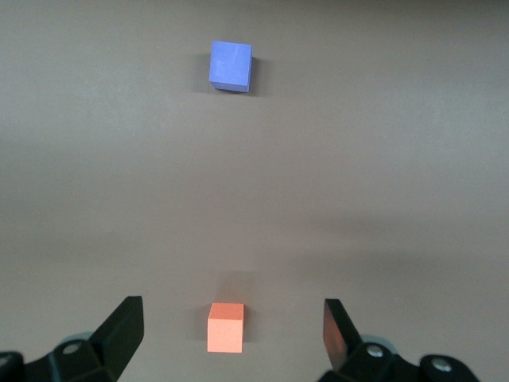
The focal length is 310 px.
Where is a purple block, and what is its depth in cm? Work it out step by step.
Location: (231, 66)
Edge pixels: (228, 90), (232, 42)
Apparent size = sqrt((232 - 228)**2 + (90 - 42)**2) = 48 px
Real size ~ 6.9 cm
Depth = focal length * real size / apparent size = 310 * 6.9 / 48 = 44.6 cm
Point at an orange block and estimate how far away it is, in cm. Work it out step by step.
Location: (227, 326)
Edge pixels: (207, 327), (243, 327)
Apparent size = 243 - 207 = 36 px
Real size ~ 6.4 cm
Depth = focal length * real size / apparent size = 310 * 6.4 / 36 = 55.1 cm
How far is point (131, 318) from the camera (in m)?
0.14
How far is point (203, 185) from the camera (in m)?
0.55
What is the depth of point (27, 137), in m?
0.53
